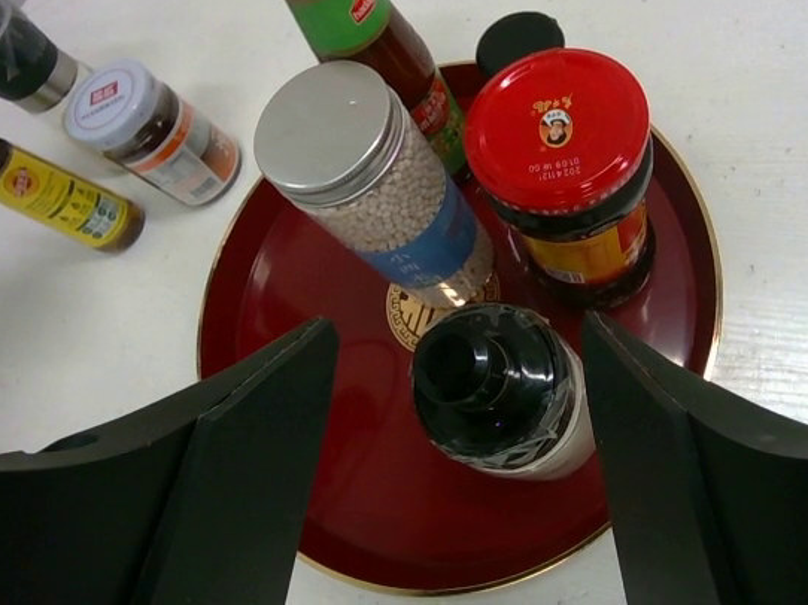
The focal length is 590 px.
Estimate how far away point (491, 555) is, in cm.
28.3
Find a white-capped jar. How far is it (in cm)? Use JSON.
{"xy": [148, 130], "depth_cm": 36.1}
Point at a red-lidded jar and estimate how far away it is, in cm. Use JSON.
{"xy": [579, 164], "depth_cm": 19.6}
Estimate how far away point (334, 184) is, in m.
0.208
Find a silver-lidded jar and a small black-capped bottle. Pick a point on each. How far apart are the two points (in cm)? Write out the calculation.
Silver-lidded jar: pixel (371, 181), depth ≈ 21.5 cm
Small black-capped bottle: pixel (519, 39), depth ≈ 26.2 cm
Gap in the image plane ≈ 9.0 cm
Depth gap = 26.2 - 21.5 = 4.7 cm
Total distance = sqrt(gap in the image plane^2 + depth gap^2) = sqrt(9.0^2 + 4.7^2) = 10.2 cm
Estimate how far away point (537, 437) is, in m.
0.193
